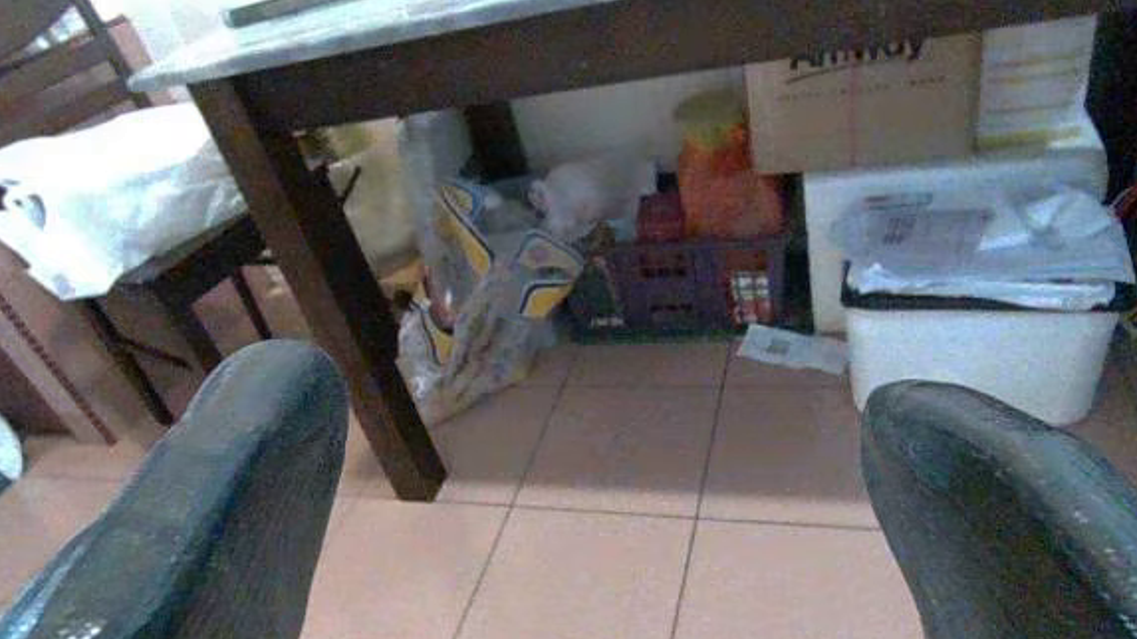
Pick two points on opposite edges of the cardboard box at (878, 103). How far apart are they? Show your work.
Physical size ≈ 28.4 cm
Endpoints: (751, 116), (978, 93)
Apparent size = √((978 - 751)² + (116 - 93)²) = 228 px
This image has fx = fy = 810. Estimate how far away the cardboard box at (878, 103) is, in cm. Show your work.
Depth = focal length · physical size / apparent size = 810 · 28.4 / 228 = 100.9 cm
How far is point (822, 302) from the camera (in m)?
1.23
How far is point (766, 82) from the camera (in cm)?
107.8
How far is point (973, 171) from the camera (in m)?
1.03
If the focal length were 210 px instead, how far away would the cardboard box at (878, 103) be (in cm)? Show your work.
Depth = focal length · physical size / apparent size = 210 · 28.4 / 228 = 26.2 cm
